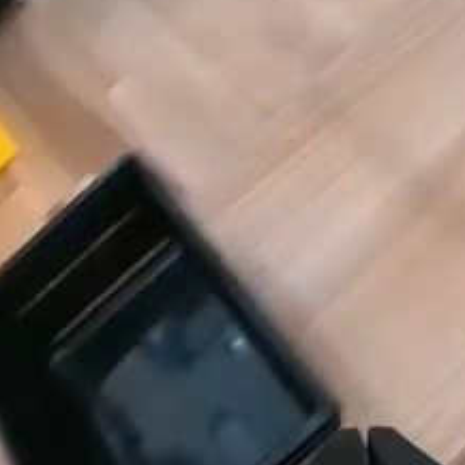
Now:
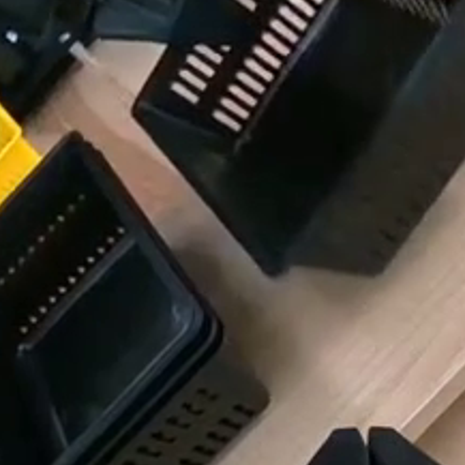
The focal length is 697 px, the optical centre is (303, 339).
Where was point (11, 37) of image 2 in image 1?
out of view
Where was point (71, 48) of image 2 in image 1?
out of view
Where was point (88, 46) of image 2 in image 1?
out of view
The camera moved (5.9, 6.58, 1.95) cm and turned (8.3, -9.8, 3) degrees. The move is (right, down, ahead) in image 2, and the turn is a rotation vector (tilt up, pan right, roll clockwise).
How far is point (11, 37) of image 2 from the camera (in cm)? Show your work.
Same point in image 1: out of view, so can't triangulate
Depth ~ 60.2 cm
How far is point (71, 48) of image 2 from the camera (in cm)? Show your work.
Same point in image 1: out of view, so can't triangulate
Depth ~ 62.2 cm
